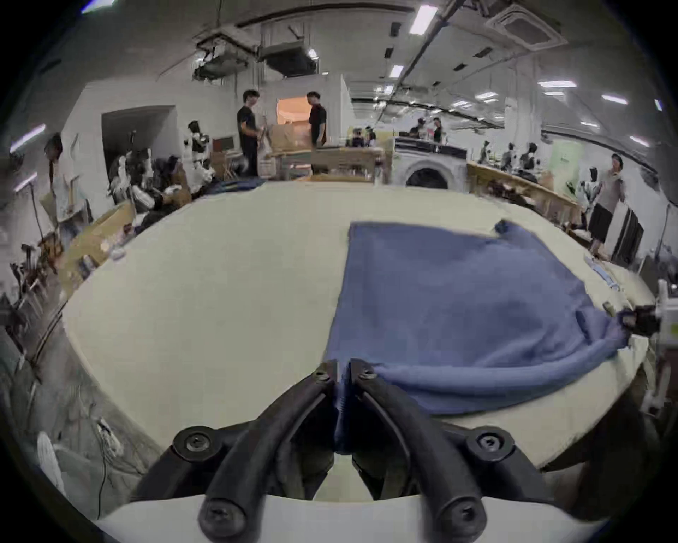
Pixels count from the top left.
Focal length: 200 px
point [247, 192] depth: 81 centimeters
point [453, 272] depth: 25 centimeters
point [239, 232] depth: 44 centimeters
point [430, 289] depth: 23 centimeters
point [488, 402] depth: 11 centimeters
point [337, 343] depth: 19 centimeters
